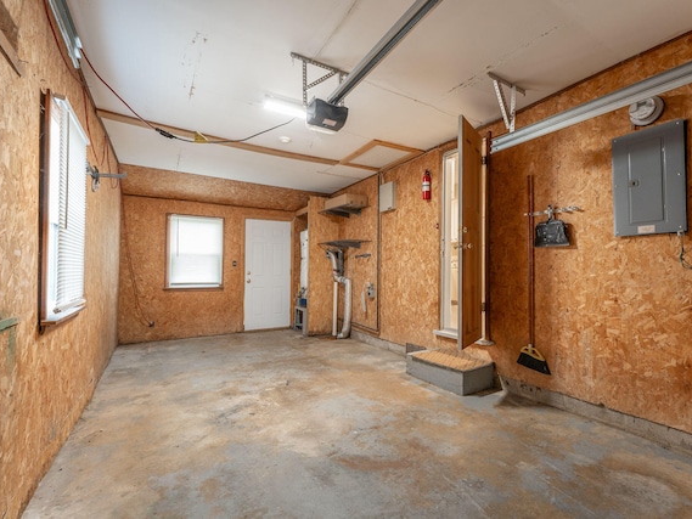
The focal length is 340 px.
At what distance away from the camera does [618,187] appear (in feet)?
7.52

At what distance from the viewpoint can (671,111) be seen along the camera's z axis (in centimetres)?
206

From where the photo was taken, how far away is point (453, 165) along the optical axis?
4020mm

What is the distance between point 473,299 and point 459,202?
909mm

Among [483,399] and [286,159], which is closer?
[483,399]

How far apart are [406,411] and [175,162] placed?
168 inches

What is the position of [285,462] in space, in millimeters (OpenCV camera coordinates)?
(-351, 1192, 2005)

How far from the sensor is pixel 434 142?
12.7ft

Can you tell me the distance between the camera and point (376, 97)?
2883 millimetres

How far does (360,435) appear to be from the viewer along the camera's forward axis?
230cm

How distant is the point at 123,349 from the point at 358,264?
3643mm

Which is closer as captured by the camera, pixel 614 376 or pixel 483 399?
pixel 614 376

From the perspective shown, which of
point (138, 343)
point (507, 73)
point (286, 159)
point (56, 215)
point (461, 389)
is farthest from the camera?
point (138, 343)

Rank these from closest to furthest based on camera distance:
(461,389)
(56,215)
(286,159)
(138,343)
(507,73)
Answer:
1. (56,215)
2. (507,73)
3. (461,389)
4. (286,159)
5. (138,343)

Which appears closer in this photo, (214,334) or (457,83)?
(457,83)

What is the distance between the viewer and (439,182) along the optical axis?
156 inches

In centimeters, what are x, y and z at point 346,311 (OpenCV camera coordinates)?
(2, 87, 561)

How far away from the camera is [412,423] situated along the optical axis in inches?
97.4

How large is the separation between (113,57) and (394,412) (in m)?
3.28

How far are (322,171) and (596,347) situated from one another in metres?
3.94

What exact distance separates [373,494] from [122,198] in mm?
5619

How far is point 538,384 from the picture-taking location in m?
2.82

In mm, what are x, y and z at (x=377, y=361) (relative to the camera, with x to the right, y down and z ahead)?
(404, 1269, 4189)
